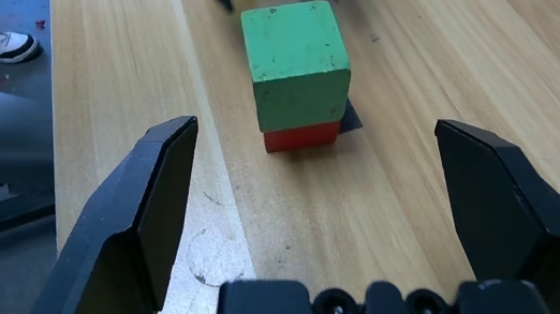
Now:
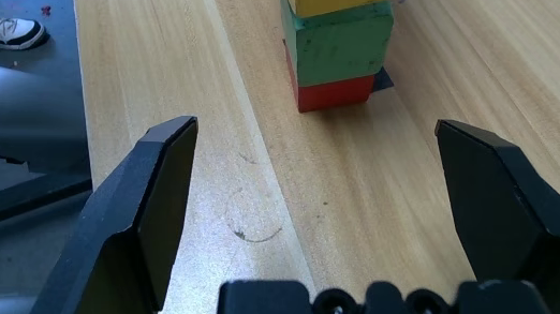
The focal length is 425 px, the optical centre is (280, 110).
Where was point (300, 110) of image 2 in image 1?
[268, 151]
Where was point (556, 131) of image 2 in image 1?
hidden
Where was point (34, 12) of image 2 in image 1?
[29, 26]
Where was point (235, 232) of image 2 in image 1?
[196, 275]
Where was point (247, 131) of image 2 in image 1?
[214, 170]
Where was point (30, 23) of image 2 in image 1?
[24, 36]
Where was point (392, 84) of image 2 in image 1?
[360, 125]
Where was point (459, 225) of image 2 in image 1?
on the gripper
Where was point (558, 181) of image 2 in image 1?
hidden
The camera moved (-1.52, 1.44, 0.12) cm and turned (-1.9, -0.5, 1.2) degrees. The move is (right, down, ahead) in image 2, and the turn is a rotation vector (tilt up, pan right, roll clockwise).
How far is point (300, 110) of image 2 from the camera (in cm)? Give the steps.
Same point in image 1: (268, 151)
Lens distortion: small
Without the rotation = (268, 151) rotated by (1.9, 0.5, -1.2) degrees = (272, 137)
Parallax in x = 272 - 300 = -28 px
Pixels from centre = 272 - 280 = -8 px
Depth = (focal length * move right - pixels from centre * move ahead) / parallax = (425 * (-1.52) - (-8) * 0.12) / (-28) = (-646 - (-0.96)) / (-28) = -645.04 / (-28) = 23.0 cm
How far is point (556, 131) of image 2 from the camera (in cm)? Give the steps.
Same point in image 1: hidden, so can't triangulate
Depth by eye ~ 22.1 cm
